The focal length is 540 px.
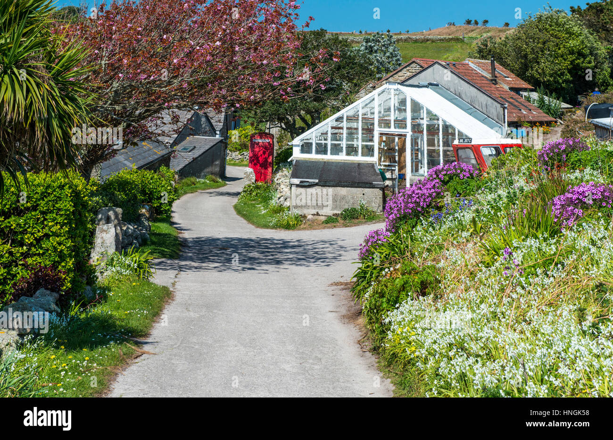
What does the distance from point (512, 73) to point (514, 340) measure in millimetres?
48168

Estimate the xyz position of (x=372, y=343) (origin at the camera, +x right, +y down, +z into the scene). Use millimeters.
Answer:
(1004, 1883, 8312)

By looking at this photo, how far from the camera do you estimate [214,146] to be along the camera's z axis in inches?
1756

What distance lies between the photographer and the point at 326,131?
26125 millimetres

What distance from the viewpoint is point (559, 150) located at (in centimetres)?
1144

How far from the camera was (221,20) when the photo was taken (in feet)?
52.1

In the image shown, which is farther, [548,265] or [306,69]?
[306,69]

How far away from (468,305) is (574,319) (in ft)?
4.78

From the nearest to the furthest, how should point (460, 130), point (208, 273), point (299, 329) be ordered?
point (299, 329) → point (208, 273) → point (460, 130)

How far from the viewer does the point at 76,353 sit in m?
7.05

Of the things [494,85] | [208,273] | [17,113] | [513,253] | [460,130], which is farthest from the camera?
[494,85]

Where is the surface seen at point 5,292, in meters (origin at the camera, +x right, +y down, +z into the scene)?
(-4.66, 1.13, 8.45)

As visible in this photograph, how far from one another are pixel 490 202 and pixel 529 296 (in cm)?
390

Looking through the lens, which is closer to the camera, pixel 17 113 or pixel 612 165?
pixel 17 113

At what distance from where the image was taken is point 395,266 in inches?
367

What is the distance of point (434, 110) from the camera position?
2519 centimetres

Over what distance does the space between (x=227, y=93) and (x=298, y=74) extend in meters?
2.78

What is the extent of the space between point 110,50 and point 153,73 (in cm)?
138

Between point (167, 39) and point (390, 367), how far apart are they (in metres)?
11.6

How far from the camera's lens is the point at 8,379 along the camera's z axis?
5625 millimetres

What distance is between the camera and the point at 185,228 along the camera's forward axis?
22.7 meters

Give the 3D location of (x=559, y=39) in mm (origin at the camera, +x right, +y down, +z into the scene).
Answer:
(22946, -16317, 49375)

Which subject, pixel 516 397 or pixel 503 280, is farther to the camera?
pixel 503 280
